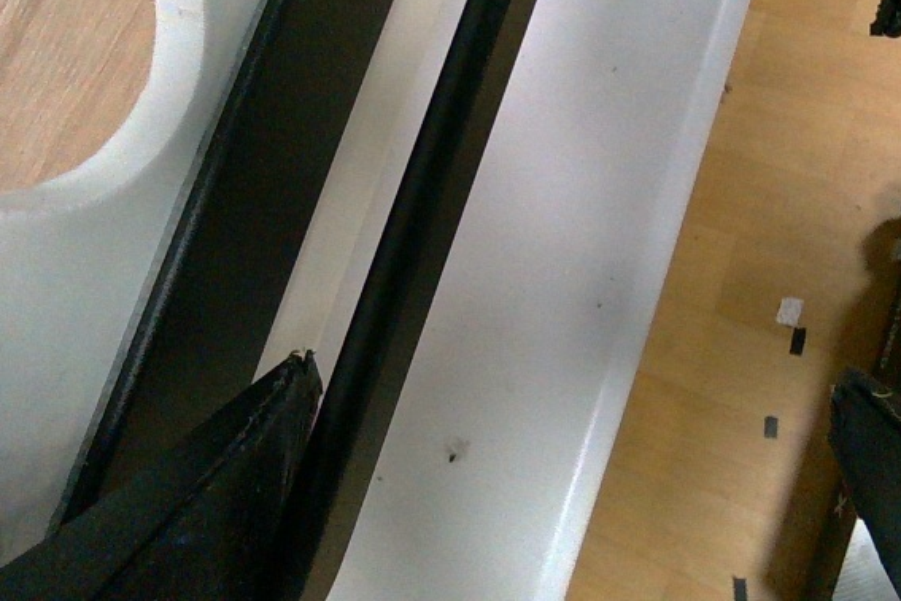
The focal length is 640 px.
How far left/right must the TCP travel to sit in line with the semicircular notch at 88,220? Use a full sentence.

The horizontal offset in the image from the tool tip to the semicircular notch at 88,220 is 2.5 inches to the left.

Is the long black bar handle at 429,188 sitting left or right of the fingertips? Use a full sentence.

From the hand's current position, the long black bar handle at 429,188 is to the left.

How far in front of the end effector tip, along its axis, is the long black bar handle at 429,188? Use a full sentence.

Looking down the gripper's axis, the fingertips are behind the long black bar handle at 429,188 by 0.3 inches.

